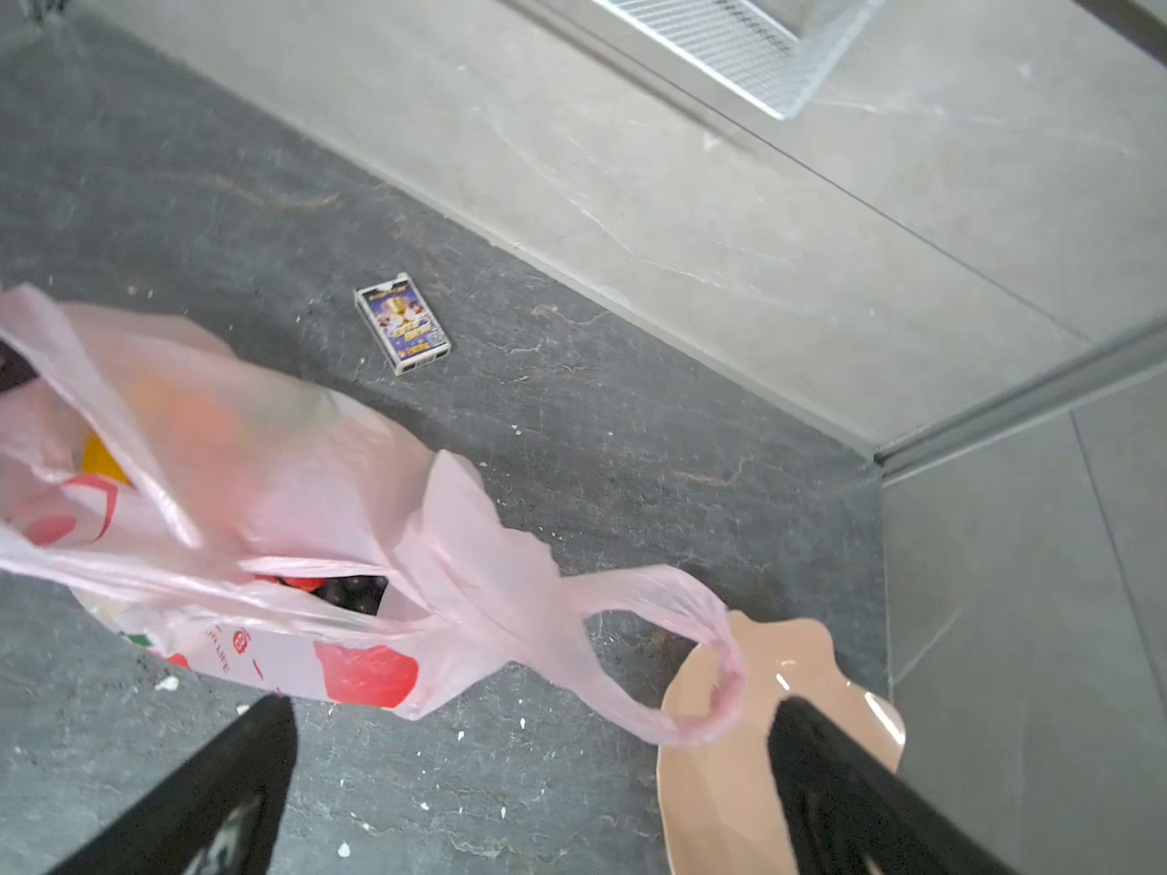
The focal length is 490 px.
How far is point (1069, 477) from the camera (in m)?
0.503
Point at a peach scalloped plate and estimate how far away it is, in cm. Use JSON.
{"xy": [720, 803], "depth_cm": 41.9}
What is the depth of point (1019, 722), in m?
0.461
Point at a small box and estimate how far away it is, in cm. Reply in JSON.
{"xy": [394, 308], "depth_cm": 50.1}
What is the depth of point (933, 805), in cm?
49.3
